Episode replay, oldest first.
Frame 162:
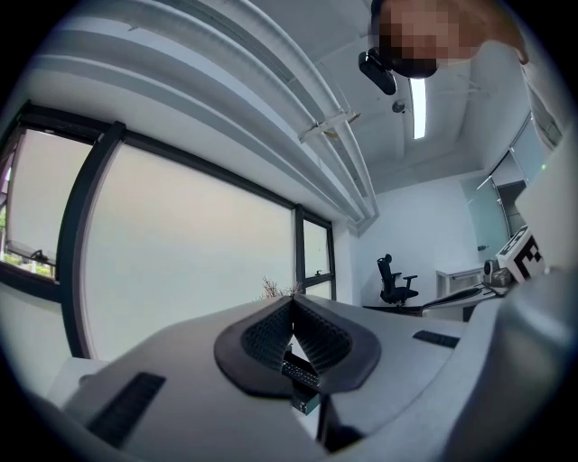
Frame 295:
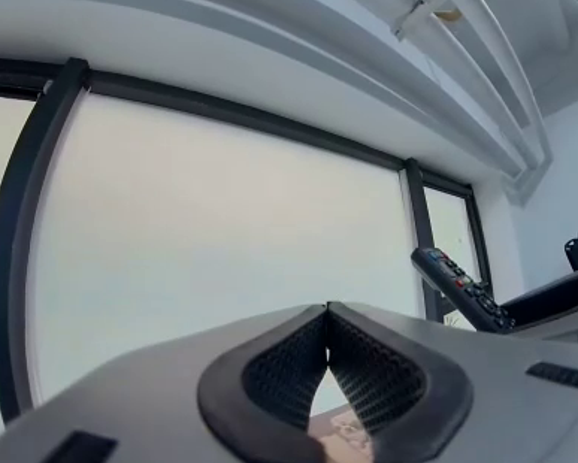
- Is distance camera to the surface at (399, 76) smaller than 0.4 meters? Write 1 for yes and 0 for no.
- 0
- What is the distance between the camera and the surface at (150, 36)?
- Close to 0.47 meters.
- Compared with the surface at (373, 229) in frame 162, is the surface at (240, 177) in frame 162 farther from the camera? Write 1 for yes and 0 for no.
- 0
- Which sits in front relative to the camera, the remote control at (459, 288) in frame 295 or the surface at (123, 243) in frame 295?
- The remote control at (459, 288) in frame 295 is the nearer one.
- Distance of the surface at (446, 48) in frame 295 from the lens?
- The depth is 0.61 meters.
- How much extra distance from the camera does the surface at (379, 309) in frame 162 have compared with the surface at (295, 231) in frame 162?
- My estimate is 0.67 meters.
